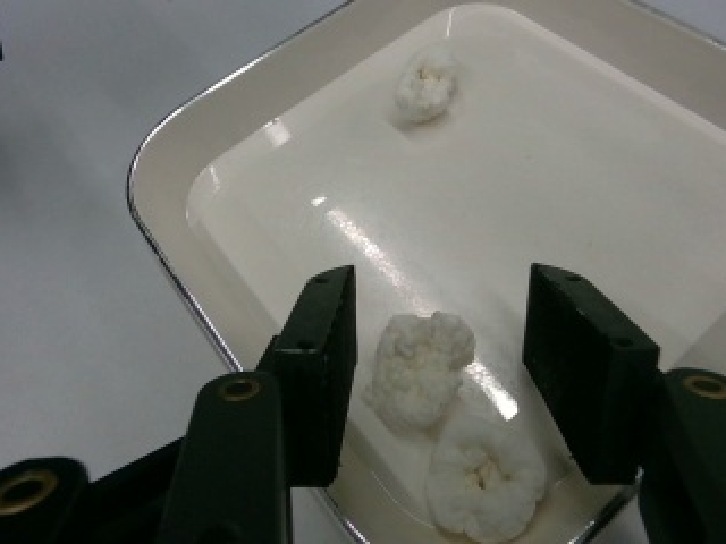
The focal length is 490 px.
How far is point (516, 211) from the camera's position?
132mm

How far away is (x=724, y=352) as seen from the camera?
94 mm

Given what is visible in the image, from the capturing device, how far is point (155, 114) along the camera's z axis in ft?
0.596

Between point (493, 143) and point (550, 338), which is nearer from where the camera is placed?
point (550, 338)

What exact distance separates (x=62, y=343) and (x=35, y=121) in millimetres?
99

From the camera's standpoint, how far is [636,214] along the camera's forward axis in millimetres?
125

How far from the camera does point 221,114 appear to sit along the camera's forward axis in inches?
6.16

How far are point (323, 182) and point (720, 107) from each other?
0.115m

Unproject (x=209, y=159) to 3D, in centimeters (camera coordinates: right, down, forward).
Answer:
(-4.8, -3.6, 16.0)

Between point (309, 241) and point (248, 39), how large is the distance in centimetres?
10.1

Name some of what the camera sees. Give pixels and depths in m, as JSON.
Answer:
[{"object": "tray", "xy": [164, 155], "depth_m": 0.150}, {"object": "white puff", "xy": [420, 366], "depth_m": 0.108}]

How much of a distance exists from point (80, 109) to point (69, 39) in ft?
0.154

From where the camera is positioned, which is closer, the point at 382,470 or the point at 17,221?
the point at 382,470

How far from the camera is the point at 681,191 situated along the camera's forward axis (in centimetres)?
12.5

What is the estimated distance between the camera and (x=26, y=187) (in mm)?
176

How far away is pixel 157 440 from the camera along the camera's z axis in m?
0.124

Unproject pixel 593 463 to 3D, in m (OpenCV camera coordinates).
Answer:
(0.034, 0.028, 0.069)

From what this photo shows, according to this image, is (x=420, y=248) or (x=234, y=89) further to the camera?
(x=234, y=89)
